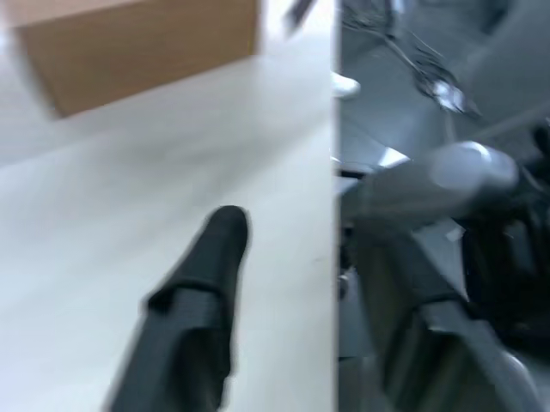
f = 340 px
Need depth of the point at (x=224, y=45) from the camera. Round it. 23 centimeters.
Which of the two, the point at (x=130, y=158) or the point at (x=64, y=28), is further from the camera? The point at (x=130, y=158).
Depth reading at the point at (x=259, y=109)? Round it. 24 centimeters.
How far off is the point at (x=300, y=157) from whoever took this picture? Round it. 22 centimeters.
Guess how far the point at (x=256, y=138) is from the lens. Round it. 23 centimeters.
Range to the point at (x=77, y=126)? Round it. 22 centimeters.
